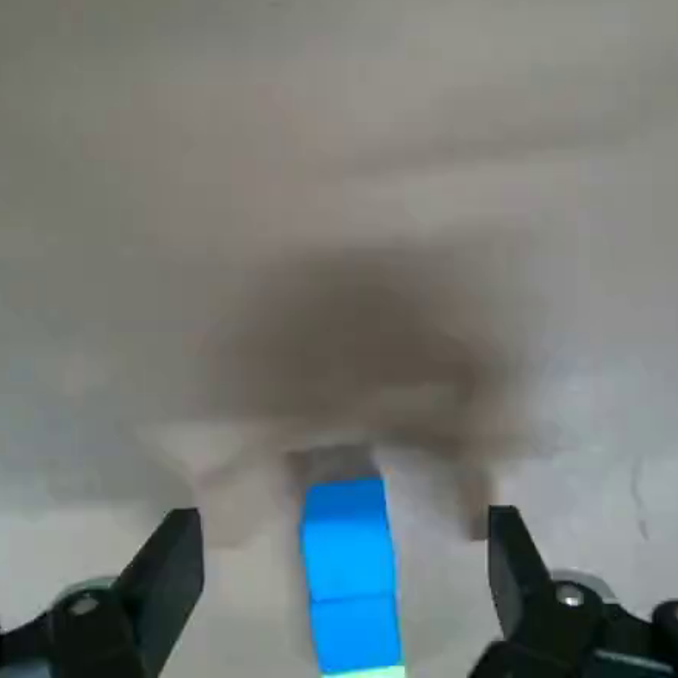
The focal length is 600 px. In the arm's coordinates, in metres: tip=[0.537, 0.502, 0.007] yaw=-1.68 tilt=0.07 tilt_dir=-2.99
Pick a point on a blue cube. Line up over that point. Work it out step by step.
Blue cube: pixel (345, 553)
Going straight down, the gripper lands at: (349, 519)
Error right in the image ≈ 0.000 m
Error up in the image ≈ 0.003 m
Image right, in the arm's axes = (cos(yaw), sin(yaw)) = (cos(-1.68), sin(-1.68)) = (-0.109, -0.994)
Image up, in the arm's axes = (-sin(yaw), cos(yaw)) = (0.994, -0.109)
Move = error right * image right + error up * image up = 0.000 * (-0.109, -0.994) + 0.003 * (0.994, -0.109) = (0.003, 0.000) m
Target = tip + move = (0.537, 0.502) + (0.003, 0.000) = (0.540, 0.502) m
Distance to move = sqrt(0.003^2 + 0.000^2) = 0.003 m
Lined up to begin with (within 0.02 m)? 0.003 < 0.02, so yes
